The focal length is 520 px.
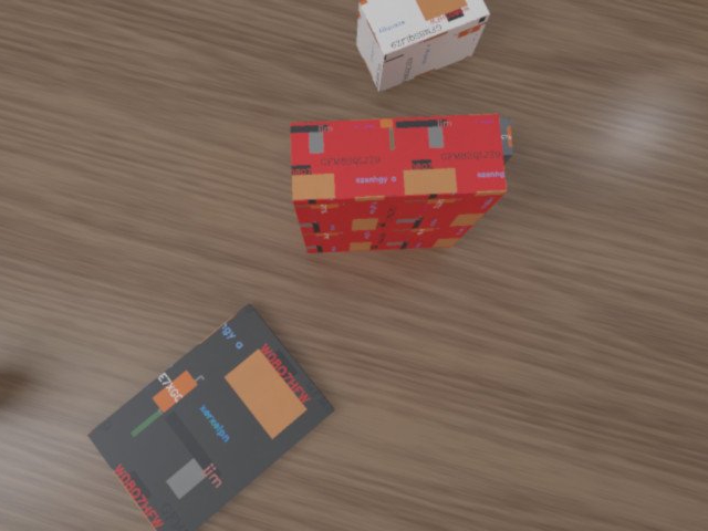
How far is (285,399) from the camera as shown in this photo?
553 mm

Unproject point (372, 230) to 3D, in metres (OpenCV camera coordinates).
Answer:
(0.017, -0.034, 0.505)

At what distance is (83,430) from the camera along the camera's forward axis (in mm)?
552

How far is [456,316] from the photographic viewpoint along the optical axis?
58.8 cm

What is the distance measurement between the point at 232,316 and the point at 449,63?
399 mm

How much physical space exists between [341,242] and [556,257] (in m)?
0.251

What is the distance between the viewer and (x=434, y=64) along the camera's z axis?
0.626 meters

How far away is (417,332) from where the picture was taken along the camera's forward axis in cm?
58.3

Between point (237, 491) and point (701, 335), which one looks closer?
point (237, 491)

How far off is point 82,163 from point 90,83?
10.3 cm

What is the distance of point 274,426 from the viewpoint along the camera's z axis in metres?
0.547

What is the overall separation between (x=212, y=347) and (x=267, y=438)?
0.112 meters

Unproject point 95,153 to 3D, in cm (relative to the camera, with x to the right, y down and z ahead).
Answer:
(-30.8, -13.4, 60.9)

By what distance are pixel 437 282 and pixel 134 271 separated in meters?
0.345

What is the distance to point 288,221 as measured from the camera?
1.973 feet

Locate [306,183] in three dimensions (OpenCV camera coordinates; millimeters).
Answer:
(-37, -64, 402)

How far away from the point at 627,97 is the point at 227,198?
0.496m

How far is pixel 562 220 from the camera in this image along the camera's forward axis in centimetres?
61.2

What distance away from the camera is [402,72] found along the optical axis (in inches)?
24.04
